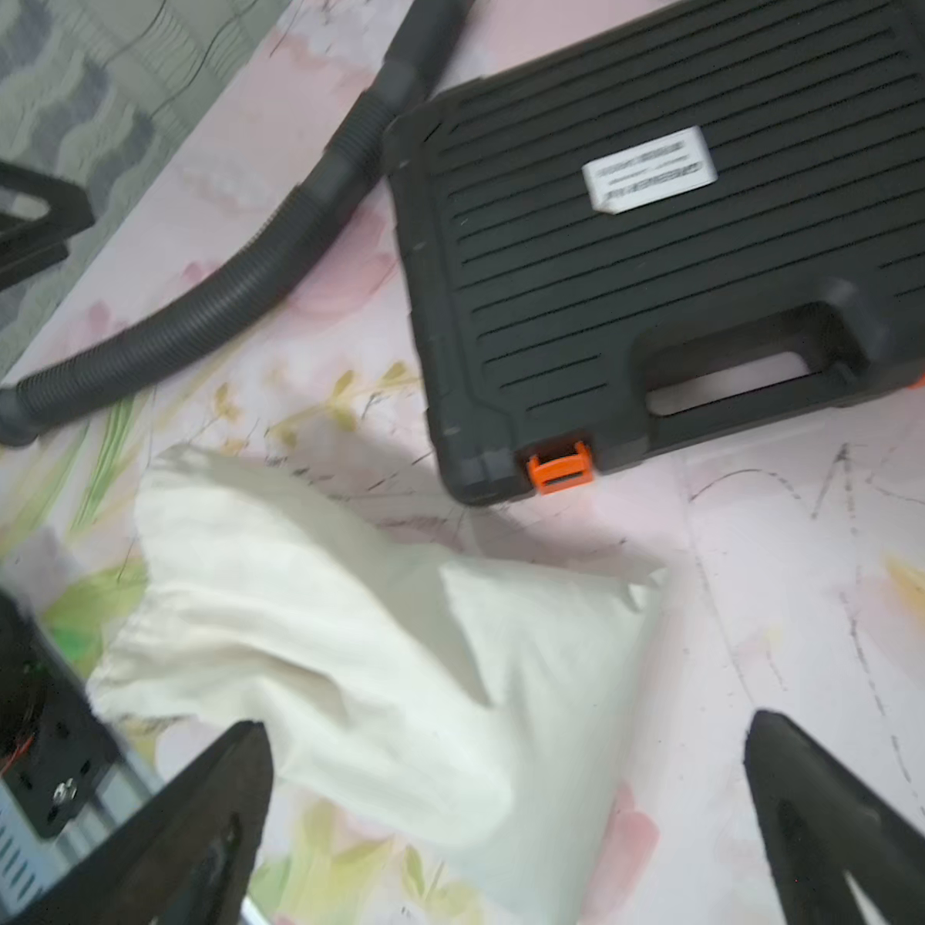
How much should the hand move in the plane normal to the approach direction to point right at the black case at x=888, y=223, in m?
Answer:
right: 0.20 meters / up: 0.07 meters
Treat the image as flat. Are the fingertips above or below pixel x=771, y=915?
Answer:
above
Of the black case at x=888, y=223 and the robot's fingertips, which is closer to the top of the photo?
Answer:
the black case at x=888, y=223
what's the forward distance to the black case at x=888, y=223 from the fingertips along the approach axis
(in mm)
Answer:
239 millimeters
